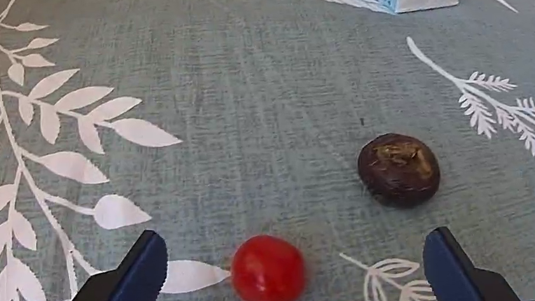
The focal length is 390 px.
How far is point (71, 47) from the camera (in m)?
0.246
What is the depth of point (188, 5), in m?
0.298
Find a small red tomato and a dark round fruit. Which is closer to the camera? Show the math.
Small red tomato: at (268, 270), depth: about 13.3 cm
Dark round fruit: at (399, 169), depth: about 17.7 cm
Compare the depths: 13.3 < 17.7
Closer: small red tomato
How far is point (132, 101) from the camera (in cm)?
21.5
